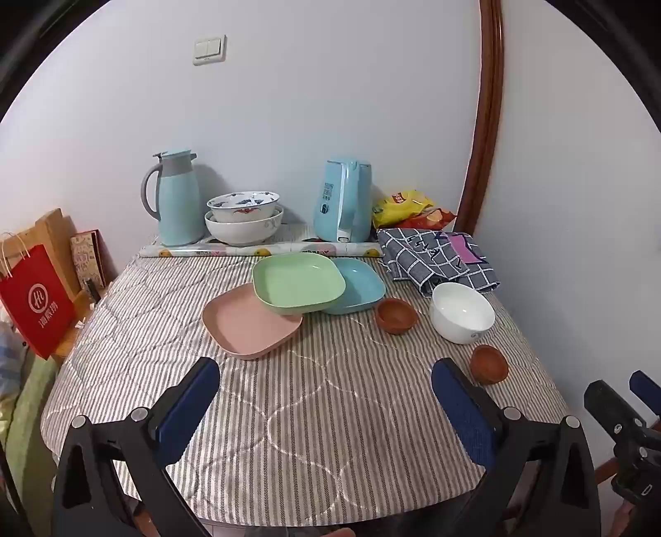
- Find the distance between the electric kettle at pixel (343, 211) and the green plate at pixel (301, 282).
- approx. 18.5 cm
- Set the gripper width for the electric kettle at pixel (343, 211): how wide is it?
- approx. 12.6 cm
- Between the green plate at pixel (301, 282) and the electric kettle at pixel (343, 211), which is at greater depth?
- the electric kettle
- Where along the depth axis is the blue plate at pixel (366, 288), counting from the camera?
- approx. 47.8 cm
